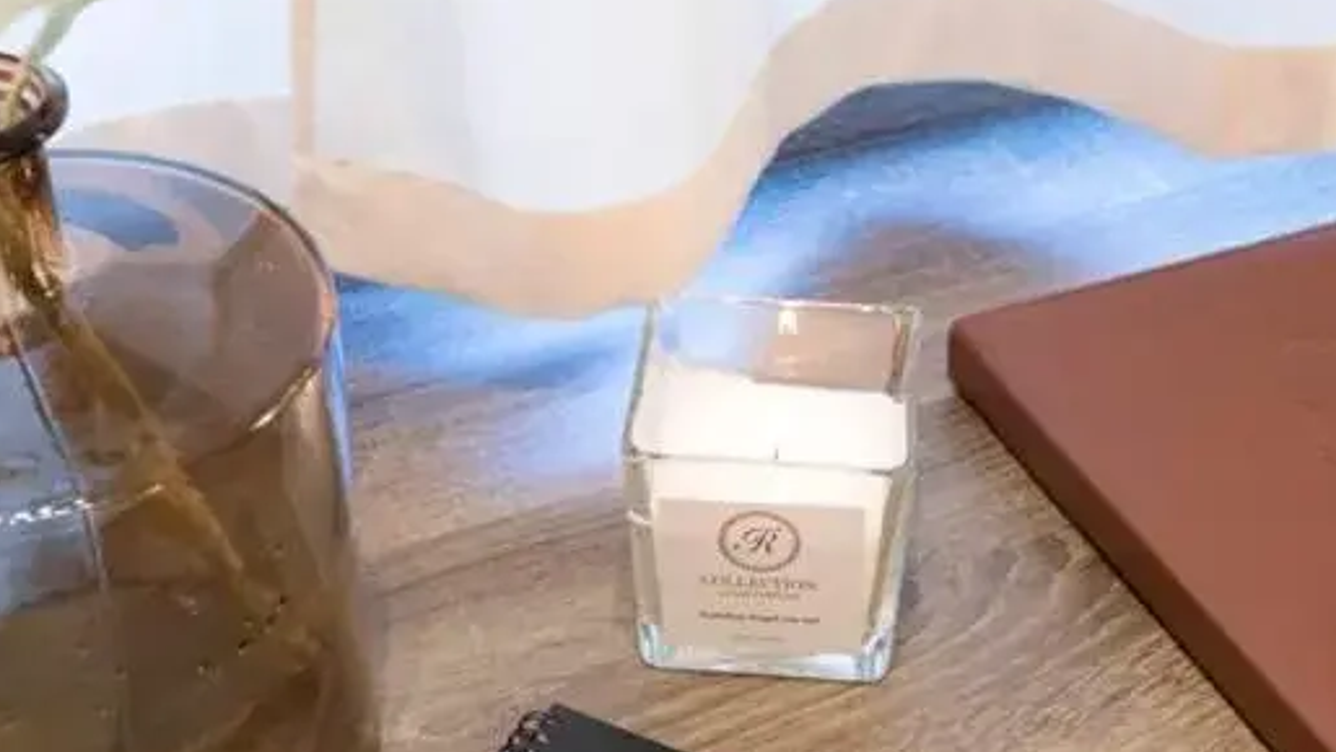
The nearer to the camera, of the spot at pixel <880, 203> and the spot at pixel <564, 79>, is the spot at pixel <564, 79>.
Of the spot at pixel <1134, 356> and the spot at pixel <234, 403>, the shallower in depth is the spot at pixel <234, 403>.
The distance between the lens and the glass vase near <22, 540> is 82.7 cm.
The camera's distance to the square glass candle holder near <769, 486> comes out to 92.5 cm.
